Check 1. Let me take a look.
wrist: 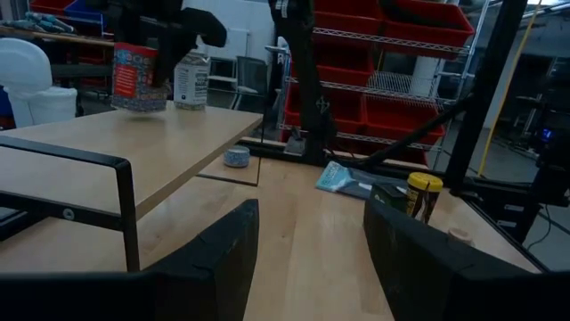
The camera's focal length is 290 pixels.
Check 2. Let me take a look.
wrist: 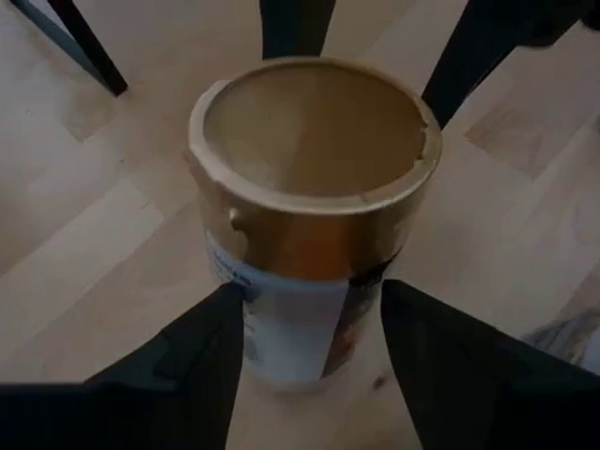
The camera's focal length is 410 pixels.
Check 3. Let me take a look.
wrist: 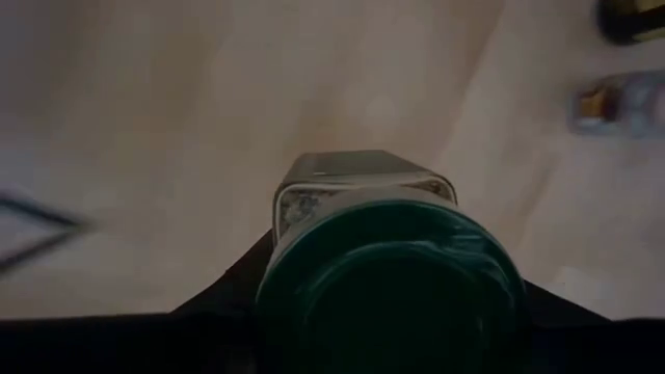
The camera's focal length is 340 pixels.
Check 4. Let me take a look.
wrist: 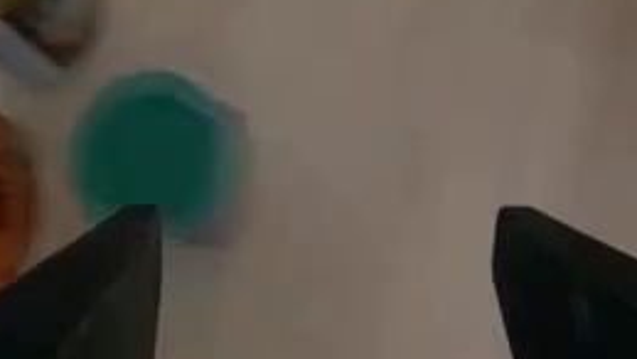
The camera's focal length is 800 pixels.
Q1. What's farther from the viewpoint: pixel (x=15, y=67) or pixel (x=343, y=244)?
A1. Pixel (x=343, y=244) is deeper.

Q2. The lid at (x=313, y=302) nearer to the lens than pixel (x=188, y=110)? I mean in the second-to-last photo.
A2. Yes.

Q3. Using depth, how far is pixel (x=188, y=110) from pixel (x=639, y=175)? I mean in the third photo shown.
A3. I get 32.5 centimetres.

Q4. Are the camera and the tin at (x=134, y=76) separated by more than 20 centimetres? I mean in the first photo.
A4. Yes.

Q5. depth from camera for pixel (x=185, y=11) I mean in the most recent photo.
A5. Maybe 31.1 centimetres.

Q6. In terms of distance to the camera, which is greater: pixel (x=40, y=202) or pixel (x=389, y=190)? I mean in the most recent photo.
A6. Farther: pixel (x=389, y=190)

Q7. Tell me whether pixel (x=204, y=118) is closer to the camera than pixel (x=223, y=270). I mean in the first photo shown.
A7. No.

